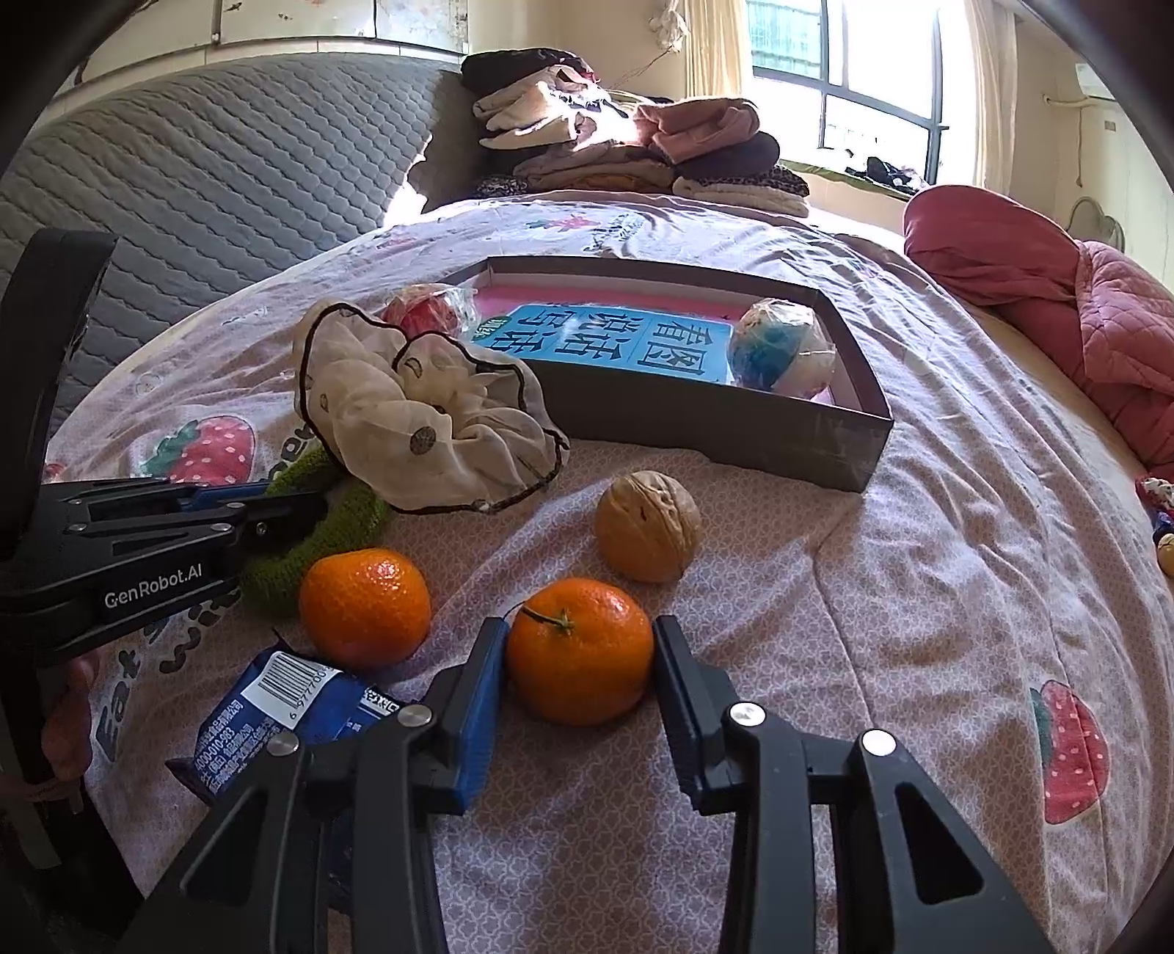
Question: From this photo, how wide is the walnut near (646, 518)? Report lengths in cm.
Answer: 3.2 cm.

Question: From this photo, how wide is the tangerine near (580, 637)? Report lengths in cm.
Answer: 3.5 cm.

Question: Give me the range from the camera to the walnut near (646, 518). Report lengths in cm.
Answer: 12.9 cm.

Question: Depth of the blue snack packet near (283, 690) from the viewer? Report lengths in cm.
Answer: 9.1 cm.

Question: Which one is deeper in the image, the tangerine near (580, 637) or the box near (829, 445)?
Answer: The box.

